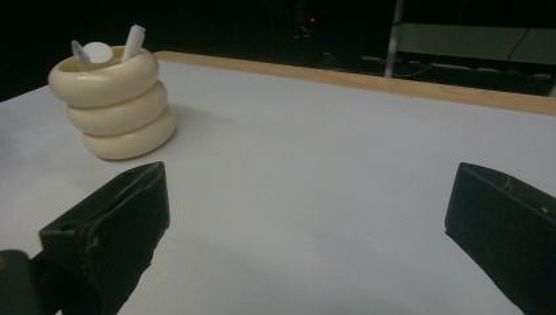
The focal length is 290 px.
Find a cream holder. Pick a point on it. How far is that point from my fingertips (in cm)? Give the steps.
Where the fingertips would meet: pixel (300, 173), depth ≈ 11.2 cm
Cream holder: pixel (114, 95), depth ≈ 26.6 cm
Forward = object depth - fingertip depth = 26.6 - 11.2 = 15.4 cm
Right of the fingertips ≈ -16.2 cm
Down from the fingertips ≈ -6.4 cm
Distance = √(forward² + right² + down²) = √(15.4² + (-16.2)² + (-6.4)²) = 23.2 cm
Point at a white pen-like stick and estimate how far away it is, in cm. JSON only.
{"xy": [135, 36], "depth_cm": 27.7}
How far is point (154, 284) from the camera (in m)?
0.196
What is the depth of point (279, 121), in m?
0.352
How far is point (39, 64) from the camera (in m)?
0.678
